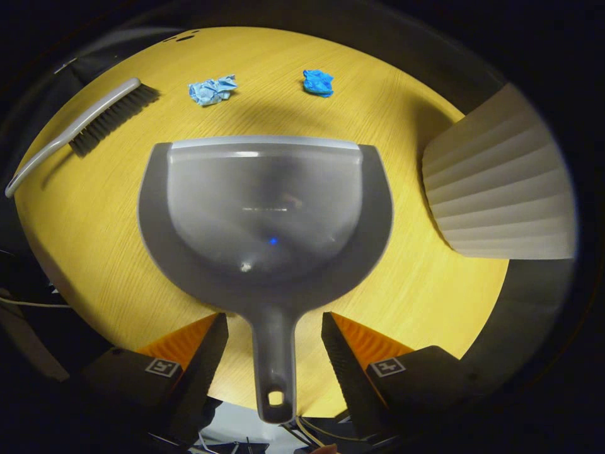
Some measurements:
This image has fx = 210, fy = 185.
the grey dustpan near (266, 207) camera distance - 160 millimetres.
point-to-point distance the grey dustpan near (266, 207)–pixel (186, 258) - 79 millimetres.
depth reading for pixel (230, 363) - 144 millimetres.
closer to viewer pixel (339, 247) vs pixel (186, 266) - Pixel (186, 266).
